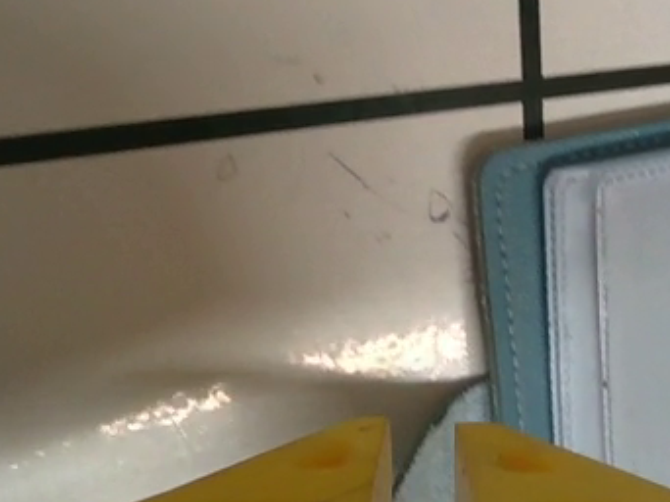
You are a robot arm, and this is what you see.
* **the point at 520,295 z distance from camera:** 13.0 centimetres.
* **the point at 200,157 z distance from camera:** 11.4 centimetres.
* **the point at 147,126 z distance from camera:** 11.1 centimetres.
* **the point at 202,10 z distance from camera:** 10.9 centimetres.
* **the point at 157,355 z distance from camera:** 12.0 centimetres.
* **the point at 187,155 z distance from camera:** 11.4 centimetres.
